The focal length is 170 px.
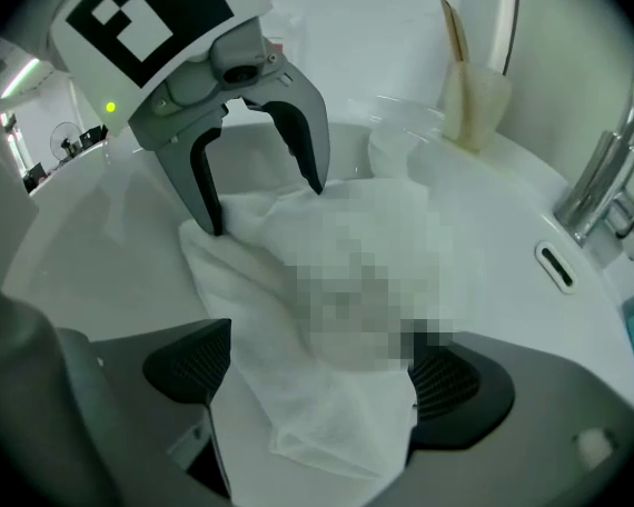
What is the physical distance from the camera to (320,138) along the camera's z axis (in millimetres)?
116

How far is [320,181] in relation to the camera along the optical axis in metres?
0.146

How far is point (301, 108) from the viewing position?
0.297 feet

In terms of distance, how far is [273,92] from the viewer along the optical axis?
0.078m

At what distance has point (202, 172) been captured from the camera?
9.8 centimetres

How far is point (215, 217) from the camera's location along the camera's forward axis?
0.127 m

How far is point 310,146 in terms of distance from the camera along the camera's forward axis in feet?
0.387
